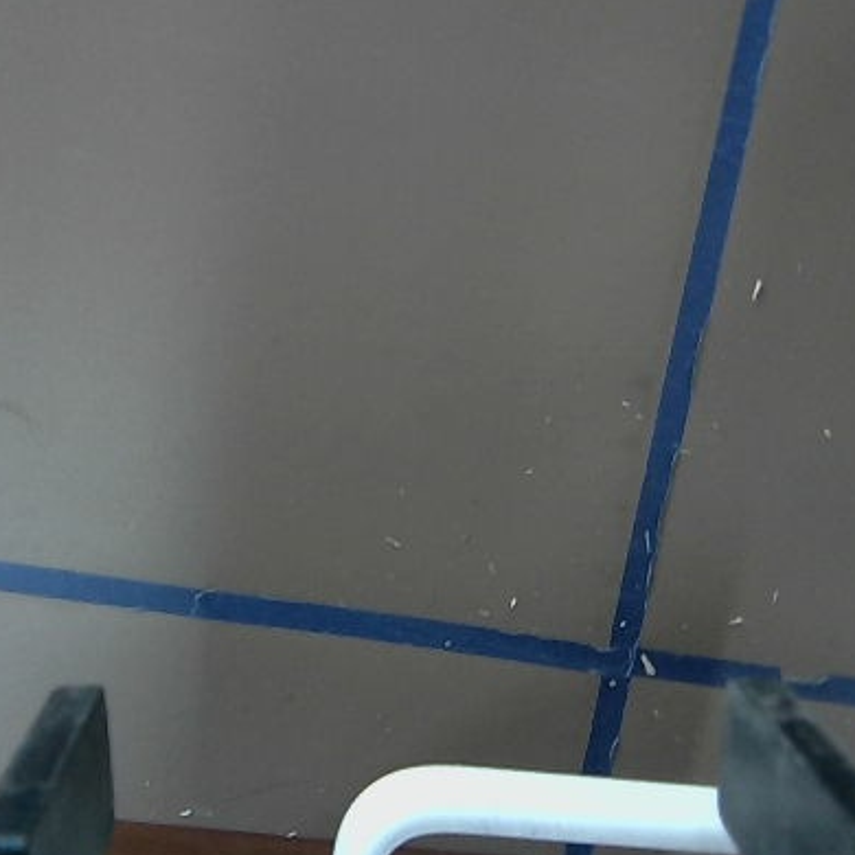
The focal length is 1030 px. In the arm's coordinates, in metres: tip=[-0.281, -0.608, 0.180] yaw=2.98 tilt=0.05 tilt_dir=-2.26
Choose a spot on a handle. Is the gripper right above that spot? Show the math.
Handle: at (428, 799)
Where the gripper would land: (376, 478)
Offset right in the picture ≈ 0.004 m
Offset up in the picture ≈ -0.032 m
Picture right, in the arm's axes = (cos(yaw), sin(yaw)) = (cos(2.98), sin(2.98)) = (-0.987, 0.161)
Picture up, in the arm's axes = (-sin(yaw), cos(yaw)) = (-0.161, -0.987)
Move = offset right * picture right + offset up * picture up = 0.004 * (-0.987, 0.161) + (-0.032) * (-0.161, -0.987) = (0.001, 0.032) m
Goal = tip + move = (-0.281, -0.608) + (0.001, 0.032) = (-0.280, -0.576) m
Length of the move = sqrt(0.001^2 + 0.032^2) = 0.032 m
Lined up (within 0.02 m)? 0.032 >= 0.02, so no
